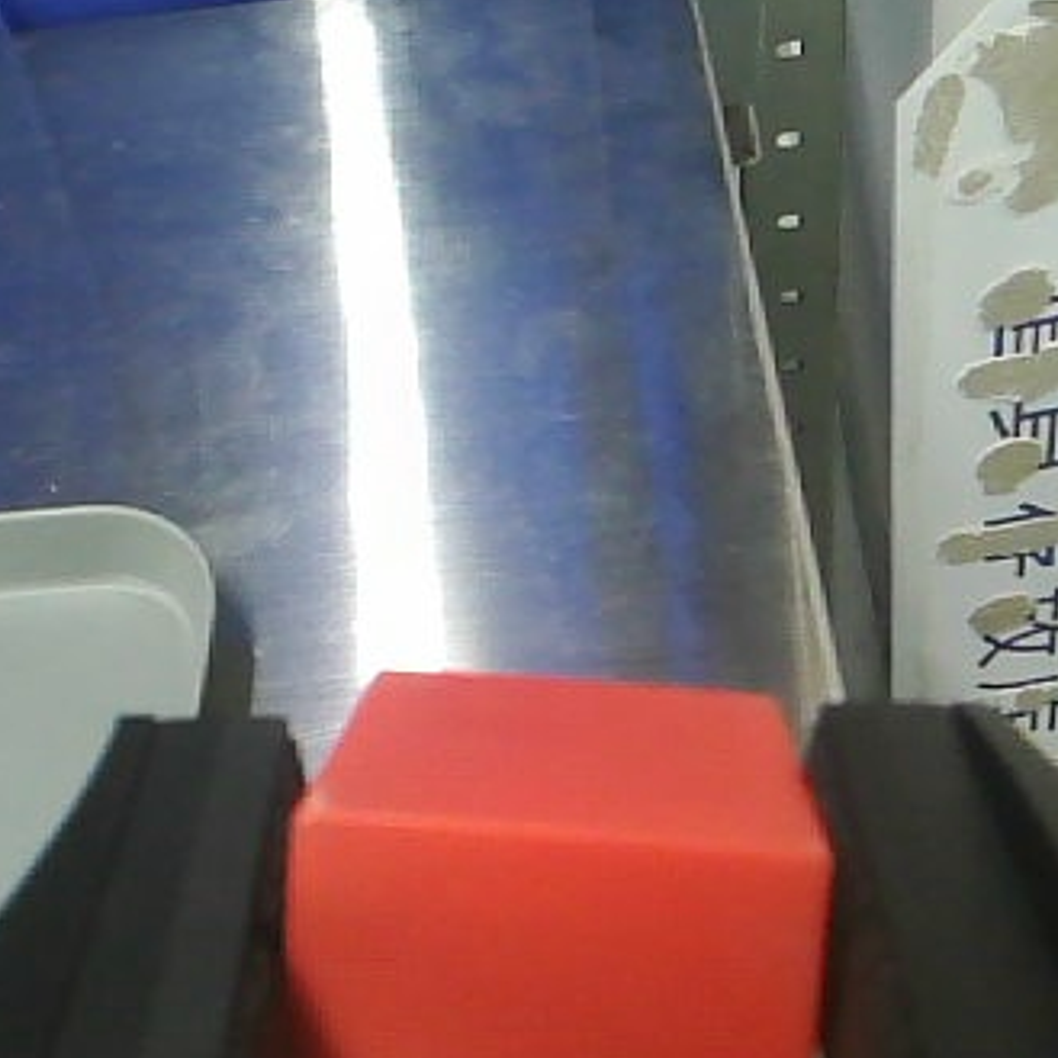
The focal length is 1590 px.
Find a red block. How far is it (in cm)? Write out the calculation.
Position in the image: (554, 860)
Endpoints: (291, 942), (824, 942)
Size in the image = 824 - 291 = 533 px
Real size ~ 3.3 cm
Depth = focal length * real size / size in the image = 1590 * 3.3 / 533 = 9.8 cm
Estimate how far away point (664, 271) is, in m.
0.417
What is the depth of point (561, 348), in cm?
40.1
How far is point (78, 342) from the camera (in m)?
0.427
